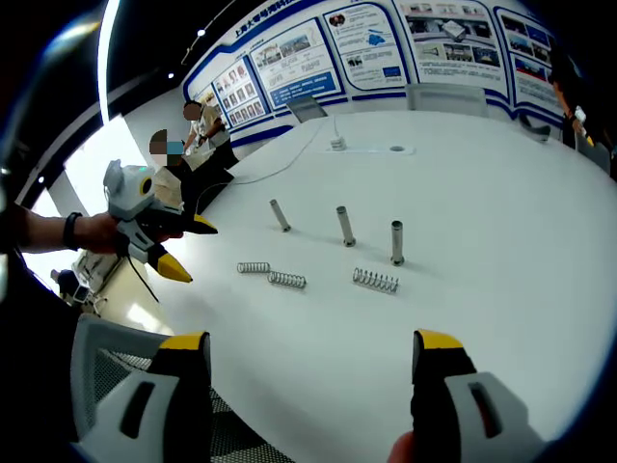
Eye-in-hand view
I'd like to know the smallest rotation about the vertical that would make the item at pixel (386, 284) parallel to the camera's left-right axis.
35 degrees
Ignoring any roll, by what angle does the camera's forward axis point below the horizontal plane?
38 degrees
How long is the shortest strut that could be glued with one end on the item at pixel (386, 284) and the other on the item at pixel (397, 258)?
2 cm
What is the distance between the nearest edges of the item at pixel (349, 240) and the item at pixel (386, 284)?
5 cm
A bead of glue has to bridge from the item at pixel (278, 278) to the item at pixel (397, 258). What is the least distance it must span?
10 cm
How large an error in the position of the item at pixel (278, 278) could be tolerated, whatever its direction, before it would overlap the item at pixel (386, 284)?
6 cm
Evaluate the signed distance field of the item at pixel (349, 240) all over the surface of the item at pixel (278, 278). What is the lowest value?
7 cm
